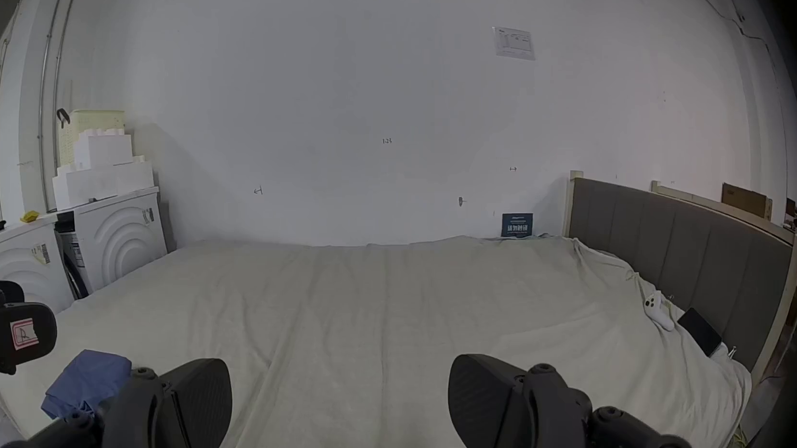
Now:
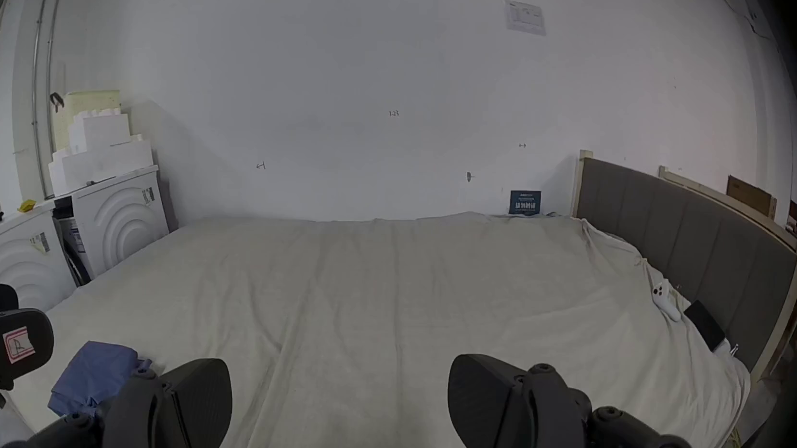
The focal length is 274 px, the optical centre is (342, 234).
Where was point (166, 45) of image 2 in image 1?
[170, 69]
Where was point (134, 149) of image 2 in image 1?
[136, 170]
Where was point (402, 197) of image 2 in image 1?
[395, 222]
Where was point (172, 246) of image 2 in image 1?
[169, 266]
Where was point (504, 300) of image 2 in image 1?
[492, 319]
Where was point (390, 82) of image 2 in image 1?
[383, 110]
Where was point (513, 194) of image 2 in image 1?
[505, 217]
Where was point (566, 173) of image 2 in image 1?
[557, 195]
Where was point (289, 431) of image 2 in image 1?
[274, 441]
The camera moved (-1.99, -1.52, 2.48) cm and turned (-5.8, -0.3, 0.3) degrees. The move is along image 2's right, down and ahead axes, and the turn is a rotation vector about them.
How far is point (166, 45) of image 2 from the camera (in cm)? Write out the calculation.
In image 1: (170, 69)
Lens distortion: too large to triangulate
Depth ~ 108.7 cm
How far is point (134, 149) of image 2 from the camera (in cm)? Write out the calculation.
In image 1: (136, 170)
Lens distortion: too large to triangulate
Depth ~ 112.4 cm
